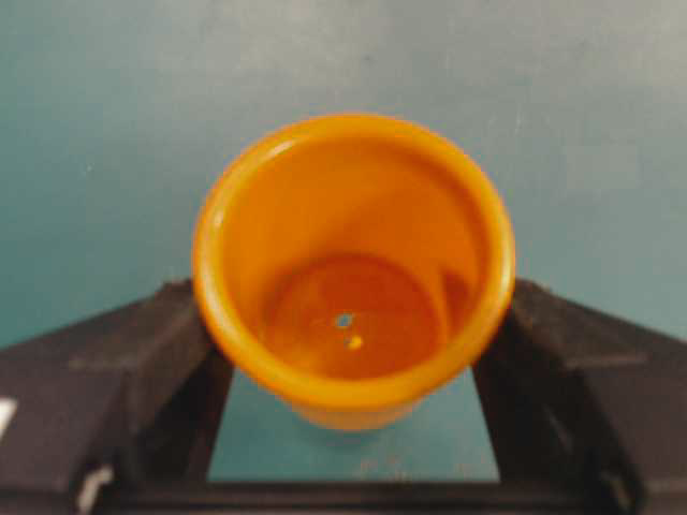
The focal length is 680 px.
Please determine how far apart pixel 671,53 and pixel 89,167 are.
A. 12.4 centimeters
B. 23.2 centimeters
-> B.
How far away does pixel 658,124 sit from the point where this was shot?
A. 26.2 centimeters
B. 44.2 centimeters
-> A.
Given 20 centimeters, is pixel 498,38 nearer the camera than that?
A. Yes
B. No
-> B.
